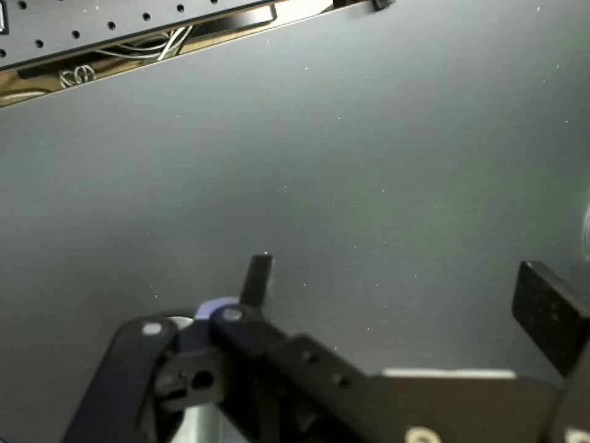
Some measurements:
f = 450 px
Please report the distance between the lens and pixel <438, 284>. Answer in cm.
Approx. 54.3 cm

How far from the camera would you say pixel <445, 223> is? Answer in cm.
Approx. 52.0 cm

what's the gap in depth from pixel <101, 405> to pixel <335, 170>
Answer in cm.
Approx. 39.0 cm

Depth reading at pixel <182, 139>? Answer in cm.
Approx. 43.6 cm

